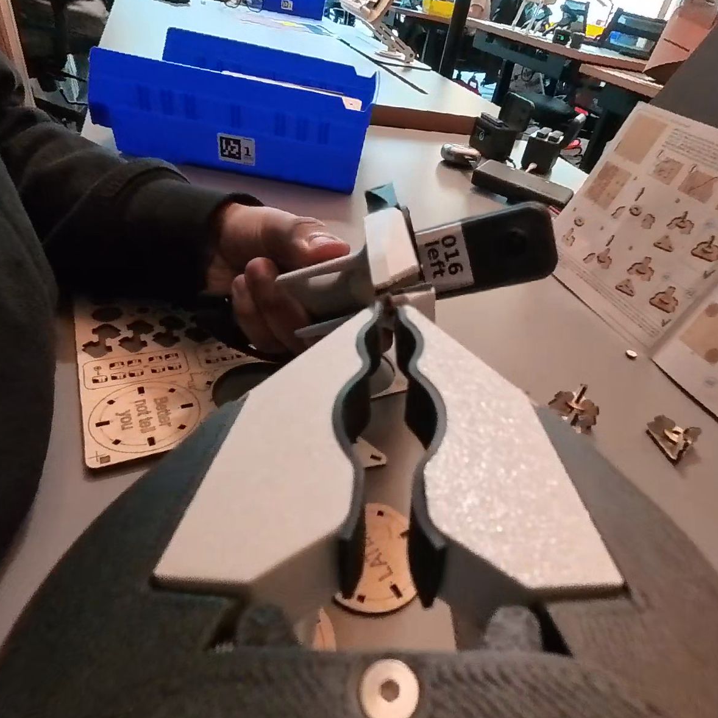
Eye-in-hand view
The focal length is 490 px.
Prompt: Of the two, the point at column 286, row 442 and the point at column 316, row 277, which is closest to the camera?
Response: the point at column 286, row 442

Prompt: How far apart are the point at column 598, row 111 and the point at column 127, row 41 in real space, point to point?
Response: 259.7 cm

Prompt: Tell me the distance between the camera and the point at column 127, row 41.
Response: 90.4 cm

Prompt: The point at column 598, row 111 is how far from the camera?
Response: 263.2 cm

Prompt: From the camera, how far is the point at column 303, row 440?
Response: 8.7 cm

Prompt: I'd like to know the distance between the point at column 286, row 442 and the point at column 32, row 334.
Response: 22.4 cm

